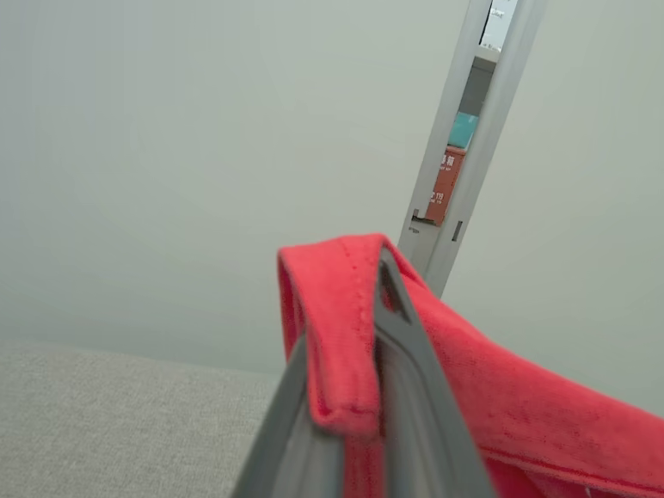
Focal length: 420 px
1. How far away does the surface at (398, 168) sit from the point where this was shot? A rough figure will do. Tell me briefly.
Roughly 605 mm.
2. For my depth test, please say which of the surface at (306, 138) and the surface at (585, 314) is the farther object. Tell me briefly.
I think the surface at (585, 314).
3. Quick one: depth of the surface at (497, 200)? A rough figure will do. Tell me briefly.
About 642 mm from the camera.
